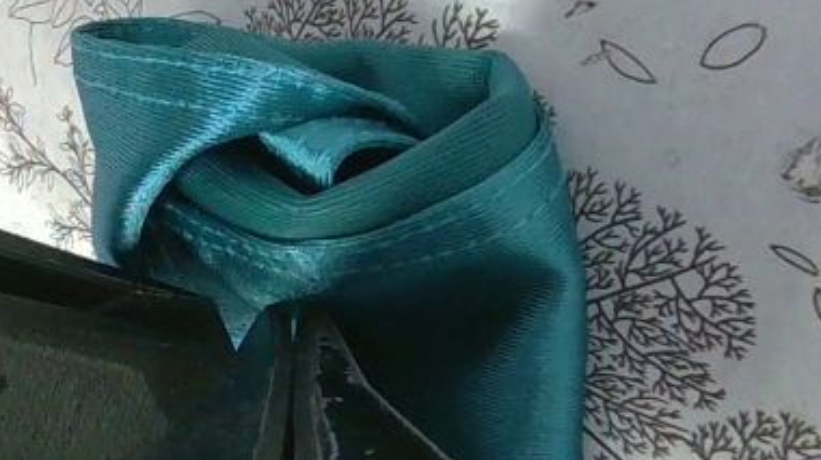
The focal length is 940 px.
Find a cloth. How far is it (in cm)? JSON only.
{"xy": [327, 173], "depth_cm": 11.3}
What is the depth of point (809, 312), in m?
0.104
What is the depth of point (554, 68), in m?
0.117
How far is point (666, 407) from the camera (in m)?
0.119
